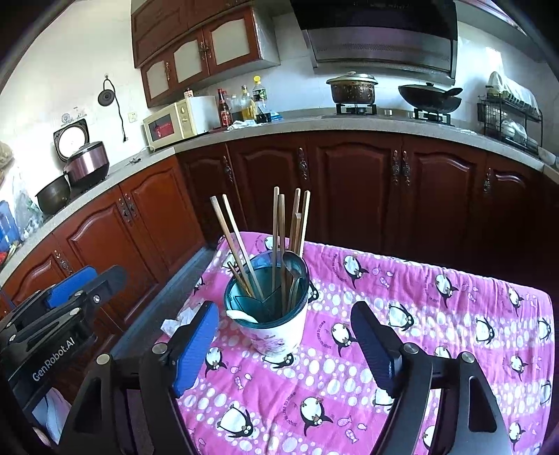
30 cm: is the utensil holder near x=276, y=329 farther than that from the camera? No.
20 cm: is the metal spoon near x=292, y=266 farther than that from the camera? Yes.
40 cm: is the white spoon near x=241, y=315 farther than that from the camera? No.
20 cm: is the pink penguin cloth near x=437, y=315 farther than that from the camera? Yes.
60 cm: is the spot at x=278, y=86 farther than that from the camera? Yes.
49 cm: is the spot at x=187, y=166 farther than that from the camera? Yes.
